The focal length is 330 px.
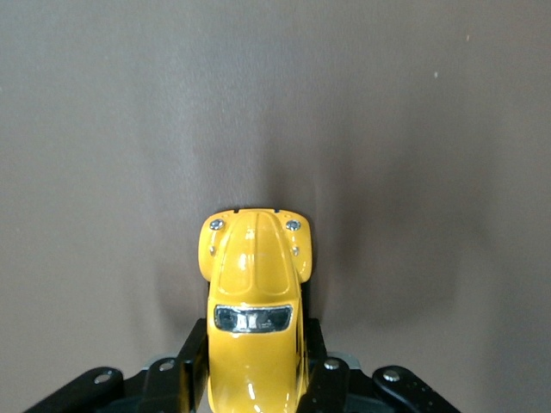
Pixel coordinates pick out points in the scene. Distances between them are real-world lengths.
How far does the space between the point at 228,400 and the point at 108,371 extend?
0.143 ft

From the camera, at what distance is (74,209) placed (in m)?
0.15

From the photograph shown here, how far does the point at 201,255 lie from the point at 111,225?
0.156 feet

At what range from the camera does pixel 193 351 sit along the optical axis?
0.13 m

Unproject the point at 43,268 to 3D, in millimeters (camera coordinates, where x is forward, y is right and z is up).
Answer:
(155, -110, -28)

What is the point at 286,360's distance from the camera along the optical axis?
0.407ft

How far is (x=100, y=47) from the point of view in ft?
0.45

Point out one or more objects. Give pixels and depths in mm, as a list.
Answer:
- car [254, 285]: 123 mm

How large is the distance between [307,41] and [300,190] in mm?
61

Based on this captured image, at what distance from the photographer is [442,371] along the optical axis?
0.16 meters

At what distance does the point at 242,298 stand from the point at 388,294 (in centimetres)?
7.2

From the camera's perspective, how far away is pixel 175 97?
141 millimetres

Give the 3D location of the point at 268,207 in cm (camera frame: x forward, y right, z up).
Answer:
(14.8, -0.4, 0.1)

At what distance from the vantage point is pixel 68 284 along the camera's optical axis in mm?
156

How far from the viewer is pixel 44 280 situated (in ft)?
0.51
